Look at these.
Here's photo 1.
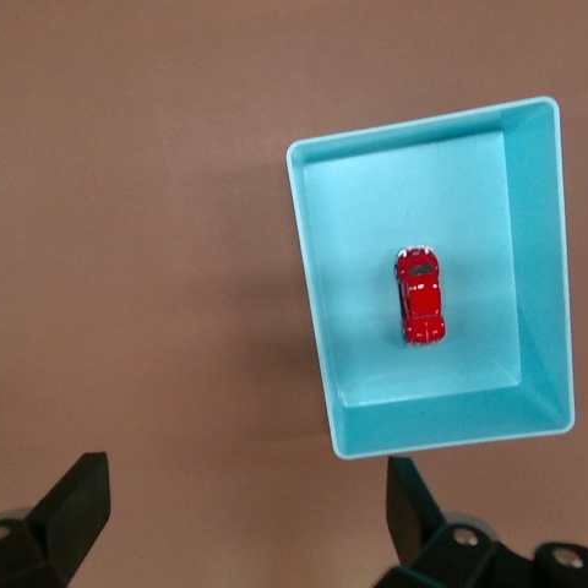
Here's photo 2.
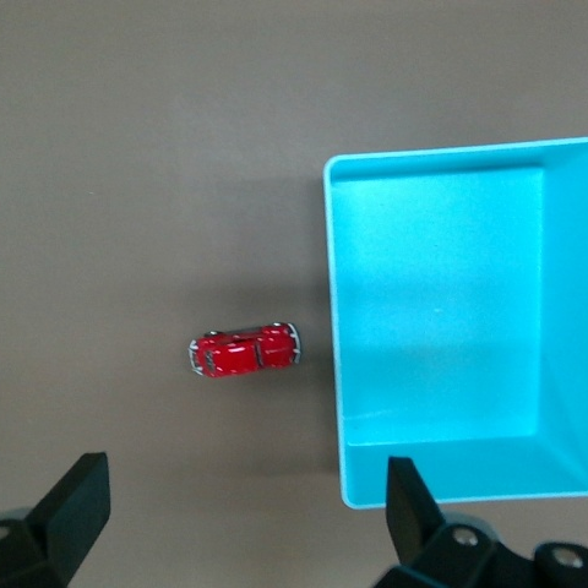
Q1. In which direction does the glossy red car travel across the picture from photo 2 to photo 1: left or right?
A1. Right.

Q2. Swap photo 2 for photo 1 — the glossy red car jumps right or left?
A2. Right.

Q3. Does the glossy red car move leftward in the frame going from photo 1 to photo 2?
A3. Yes.

